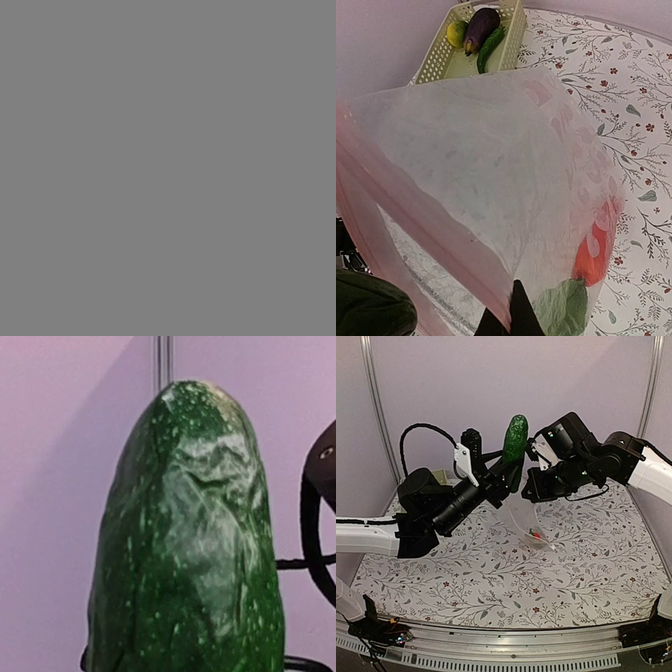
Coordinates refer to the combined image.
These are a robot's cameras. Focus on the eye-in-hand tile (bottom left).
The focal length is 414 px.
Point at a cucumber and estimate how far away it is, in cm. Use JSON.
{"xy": [187, 607], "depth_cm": 7.0}
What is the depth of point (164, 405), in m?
0.082
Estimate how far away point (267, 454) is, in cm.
73.9
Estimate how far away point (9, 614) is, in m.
0.624
